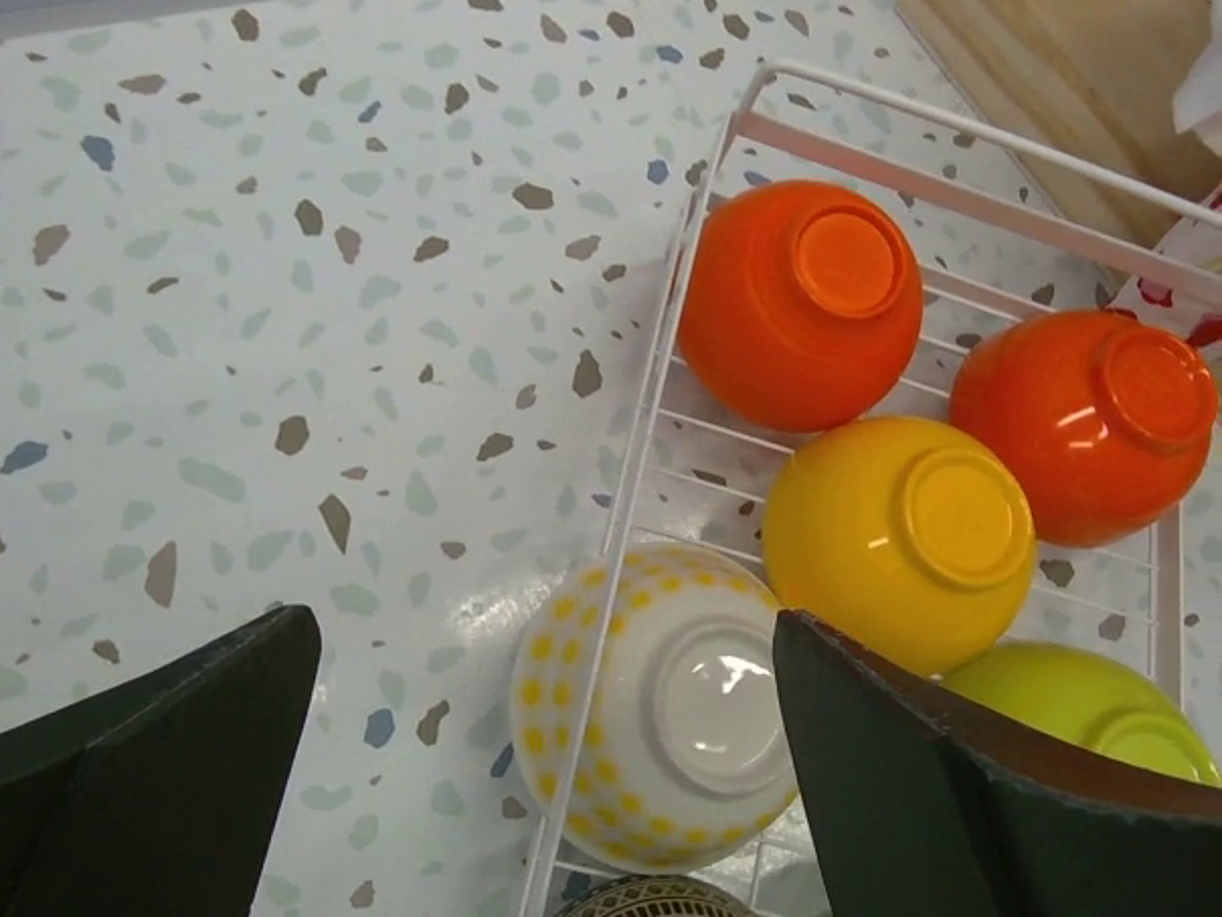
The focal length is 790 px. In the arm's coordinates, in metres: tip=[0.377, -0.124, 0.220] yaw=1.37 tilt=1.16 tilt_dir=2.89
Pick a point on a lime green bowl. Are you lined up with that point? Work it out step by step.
Lime green bowl: pixel (1075, 697)
Spot straight below the gripper: (497, 692)
Error right in the picture ≈ 0.205 m
Error up in the picture ≈ -0.005 m
Picture right, in the arm's axes = (cos(yaw), sin(yaw)) = (cos(1.37), sin(1.37)) = (0.199, 0.980)
Picture up, in the arm's axes = (-sin(yaw), cos(yaw)) = (-0.980, 0.199)
Move = error right × picture right + error up × picture up = 0.205 × (0.199, 0.980) + (-0.005) × (-0.980, 0.199) = (0.046, 0.200) m
Goal = tip + move = (0.377, -0.124) + (0.046, 0.200) = (0.423, 0.076) m
Length of the move = √(0.046² + 0.200²) = 0.205 m
Lined up (within 0.02 m)? 0.205 ≥ 0.02, so no
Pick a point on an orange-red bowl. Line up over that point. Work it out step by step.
Orange-red bowl: pixel (1093, 403)
Spot straight below the gripper: (497, 692)
Error right in the picture ≈ 0.232 m
Error up in the picture ≈ 0.109 m
Picture right, in the arm's axes = (cos(yaw), sin(yaw)) = (cos(1.37), sin(1.37)) = (0.199, 0.980)
Picture up, in the arm's axes = (-sin(yaw), cos(yaw)) = (-0.980, 0.199)
Move = error right × picture right + error up × picture up = 0.232 × (0.199, 0.980) + 0.109 × (-0.980, 0.199) = (-0.061, 0.249) m
Goal = tip + move = (0.377, -0.124) + (-0.061, 0.249) = (0.316, 0.125) m
Length of the move = √((-0.061)² + 0.249²) = 0.256 m
Lined up before moving (within 0.02 m)? 0.256 ≥ 0.02, so no
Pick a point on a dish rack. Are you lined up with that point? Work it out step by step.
Dish rack: pixel (699, 470)
Spot straight below the gripper: (497, 692)
Error right in the picture ≈ 0.094 m
Error up in the picture ≈ 0.106 m
Picture right, in the arm's axes = (cos(yaw), sin(yaw)) = (cos(1.37), sin(1.37)) = (0.199, 0.980)
Picture up, in the arm's axes = (-sin(yaw), cos(yaw)) = (-0.980, 0.199)
Move = error right × picture right + error up × picture up = 0.094 × (0.199, 0.980) + 0.106 × (-0.980, 0.199) = (-0.085, 0.113) m
Goal = tip + move = (0.377, -0.124) + (-0.085, 0.113) = (0.292, -0.011) m
Length of the move = √((-0.085)² + 0.113²) = 0.141 m
Lined up (within 0.02 m)? 0.141 ≥ 0.02, so no
